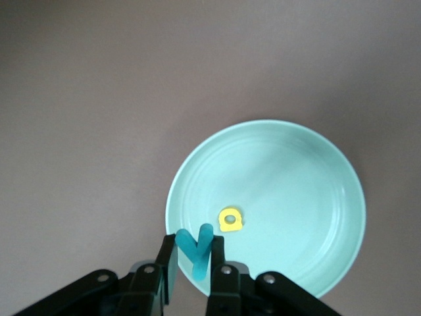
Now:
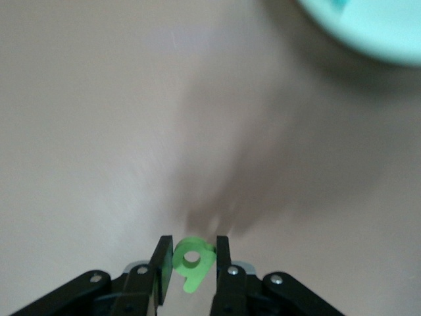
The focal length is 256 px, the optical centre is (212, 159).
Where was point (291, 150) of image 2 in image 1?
out of view
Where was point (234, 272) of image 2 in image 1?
on the gripper
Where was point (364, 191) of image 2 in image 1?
out of view
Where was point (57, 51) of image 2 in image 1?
[43, 227]
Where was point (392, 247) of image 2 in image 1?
out of view
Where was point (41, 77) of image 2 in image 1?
[29, 238]
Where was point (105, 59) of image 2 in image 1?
[70, 240]
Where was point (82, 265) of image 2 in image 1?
out of view
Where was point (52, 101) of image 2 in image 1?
[33, 253]
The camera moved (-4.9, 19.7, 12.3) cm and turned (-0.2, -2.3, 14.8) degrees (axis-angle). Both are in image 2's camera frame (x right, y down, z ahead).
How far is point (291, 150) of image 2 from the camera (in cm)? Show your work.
Match in image 1: out of view, so can't triangulate
Depth by eye ≈ 17.4 cm
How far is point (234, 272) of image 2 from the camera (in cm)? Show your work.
Match in image 1: it moves with the camera, so can't triangulate
Depth by eye ≈ 11.5 cm
